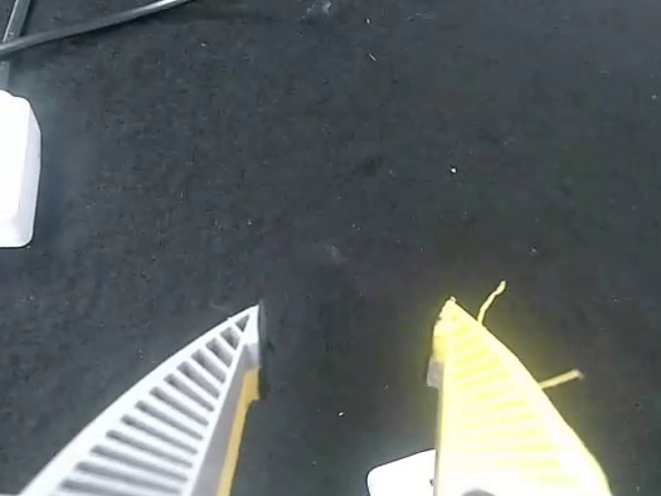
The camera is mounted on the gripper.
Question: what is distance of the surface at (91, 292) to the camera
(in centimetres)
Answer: about 19.2 cm

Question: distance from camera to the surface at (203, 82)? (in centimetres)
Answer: about 23.8 cm

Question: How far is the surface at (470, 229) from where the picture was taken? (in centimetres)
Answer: about 23.9 cm

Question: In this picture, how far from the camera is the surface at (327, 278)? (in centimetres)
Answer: about 21.4 cm

